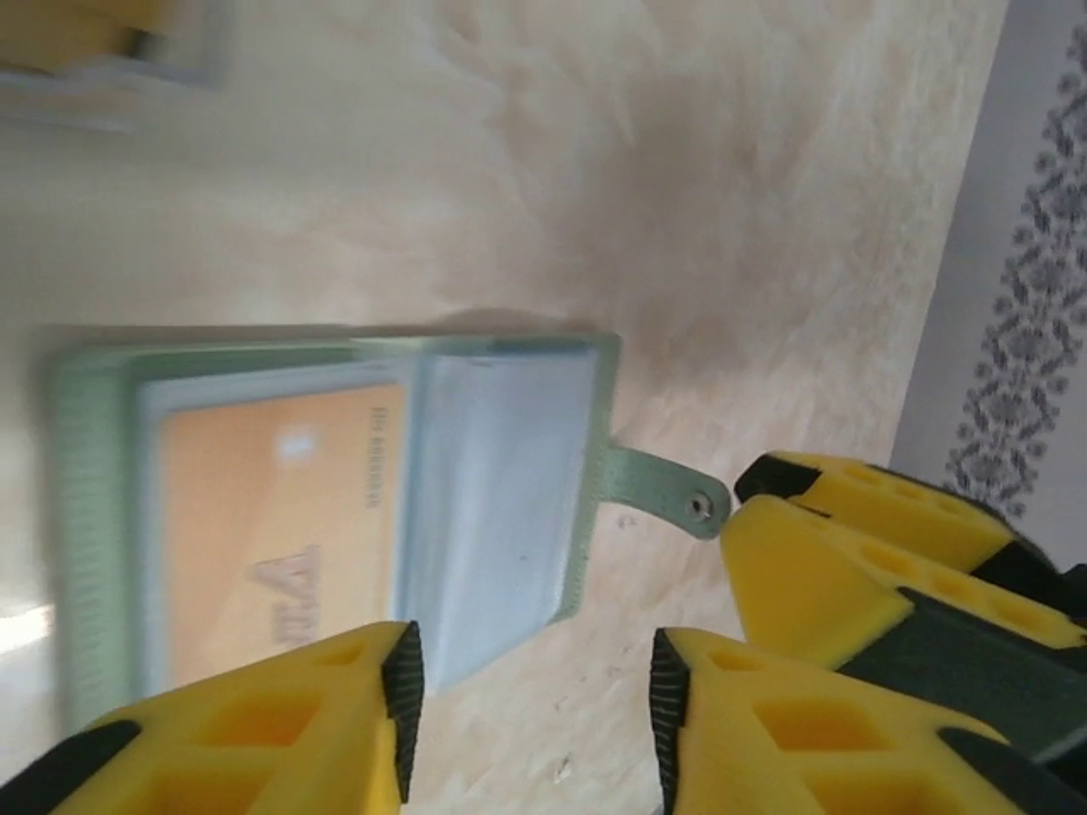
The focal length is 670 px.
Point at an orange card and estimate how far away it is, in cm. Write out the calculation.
Position in the image: (277, 484)
Edges: (166, 540), (393, 530)
Size in the image = √((393 - 166)² + (540 - 530)²) = 227 px
Actual size ≈ 5.2 cm
Depth = focal length × actual size / size in the image = 670 × 5.2 / 227 = 15.3 cm
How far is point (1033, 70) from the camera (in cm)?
54.2
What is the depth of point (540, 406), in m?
0.20
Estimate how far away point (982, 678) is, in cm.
11.3
